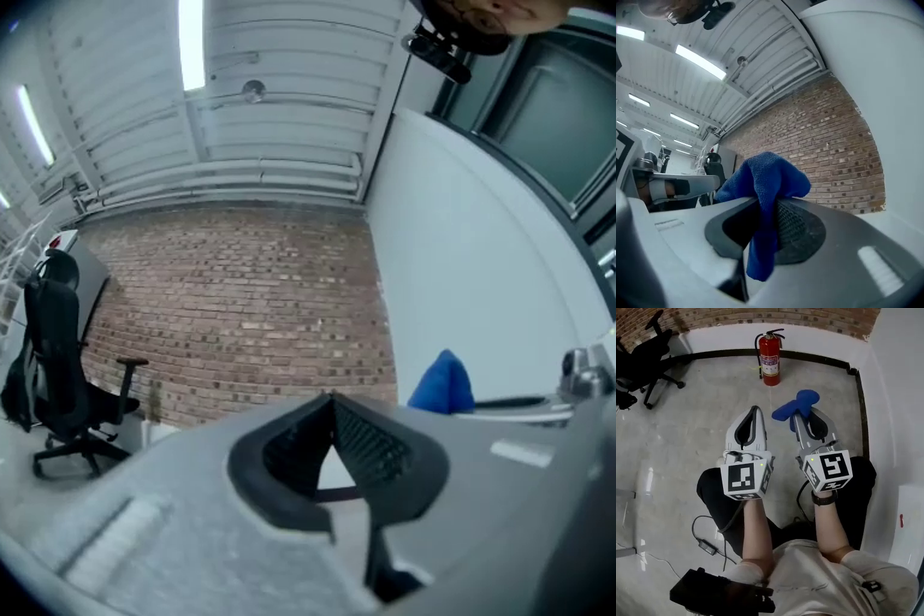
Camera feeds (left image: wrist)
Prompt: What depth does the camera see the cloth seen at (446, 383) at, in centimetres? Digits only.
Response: 13.0

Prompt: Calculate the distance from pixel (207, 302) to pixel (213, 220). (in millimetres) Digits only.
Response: 901

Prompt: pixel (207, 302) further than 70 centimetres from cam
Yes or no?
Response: yes

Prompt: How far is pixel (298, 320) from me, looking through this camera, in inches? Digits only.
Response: 47.2

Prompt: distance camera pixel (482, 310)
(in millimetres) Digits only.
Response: 497

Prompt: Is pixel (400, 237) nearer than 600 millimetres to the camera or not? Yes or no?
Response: no

